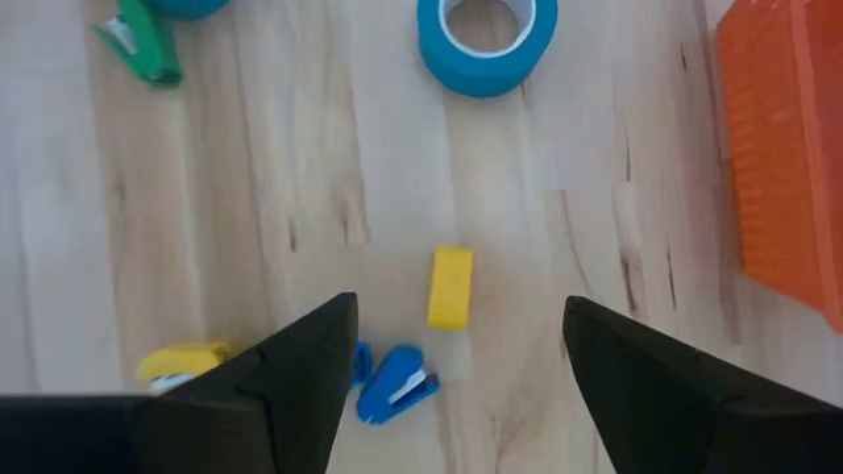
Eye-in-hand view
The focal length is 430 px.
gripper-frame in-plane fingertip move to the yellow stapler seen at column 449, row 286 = right: 0.002 metres, down: 0.031 metres
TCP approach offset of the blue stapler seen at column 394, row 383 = 0.062 metres
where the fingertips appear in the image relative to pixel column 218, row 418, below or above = above
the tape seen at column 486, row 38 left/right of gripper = right
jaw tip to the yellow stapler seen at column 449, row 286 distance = 0.081 metres
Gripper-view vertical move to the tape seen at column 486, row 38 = up
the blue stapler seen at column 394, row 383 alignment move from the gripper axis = left: 0.023 metres, down: 0.074 metres
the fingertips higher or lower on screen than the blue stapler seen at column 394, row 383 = higher
